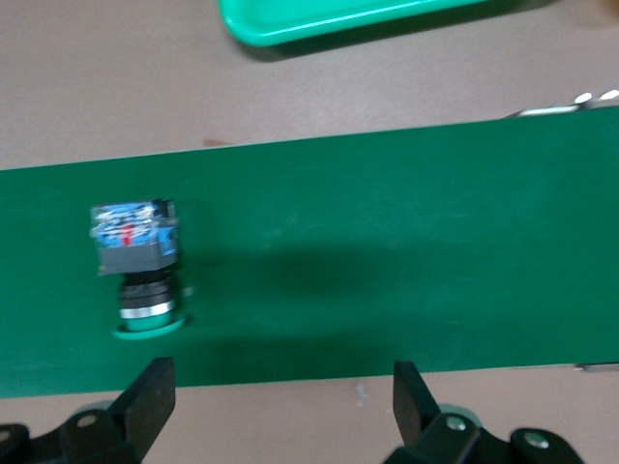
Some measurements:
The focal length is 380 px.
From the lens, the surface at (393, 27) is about 11 in away.
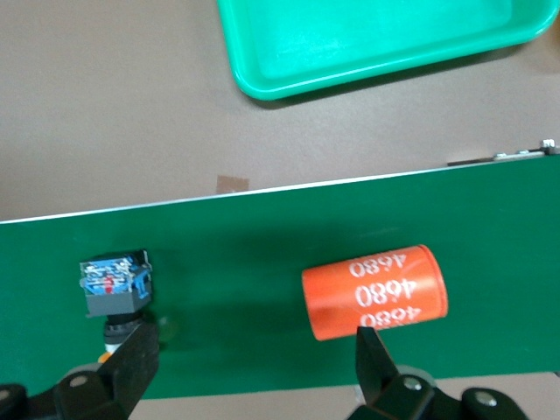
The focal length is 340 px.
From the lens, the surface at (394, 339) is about 9 in away.
